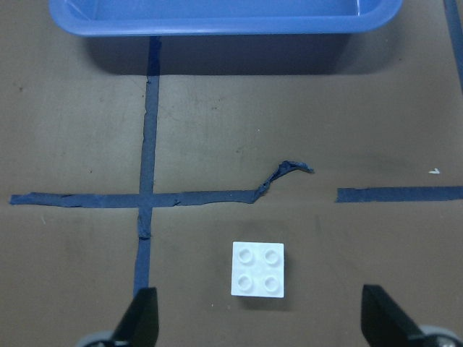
### In the robot's view, is the white block at 257,263 narrower than 2 inches?
(A) Yes
(B) No
A

### Which way along the image's horizontal axis does the white block at 257,263 need to go to meet the blue tray at 81,17? Choose left or right.
(A) left
(B) right
A

### Toward the blue tray at 81,17 in the image: is the white block at 257,263 moved up or down?
(A) up
(B) down
A

